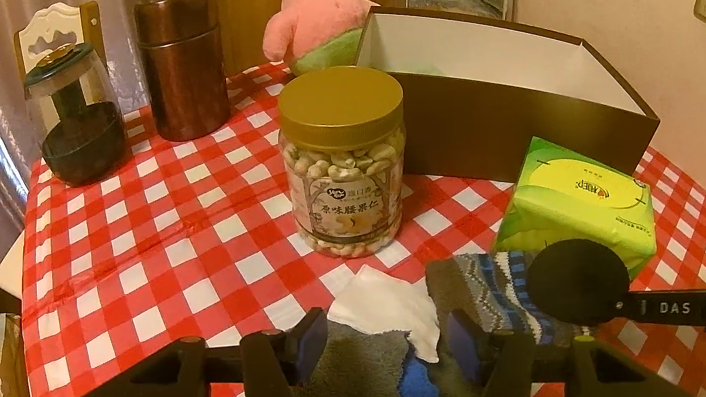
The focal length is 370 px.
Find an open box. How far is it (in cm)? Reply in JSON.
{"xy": [527, 130], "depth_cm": 34.8}
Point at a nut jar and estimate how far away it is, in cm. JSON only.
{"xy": [342, 170], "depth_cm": 25.5}
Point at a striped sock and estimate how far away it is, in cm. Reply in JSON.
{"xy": [490, 291], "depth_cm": 26.9}
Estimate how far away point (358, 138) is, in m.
0.239
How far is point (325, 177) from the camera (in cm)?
25.9
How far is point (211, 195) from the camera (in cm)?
36.3
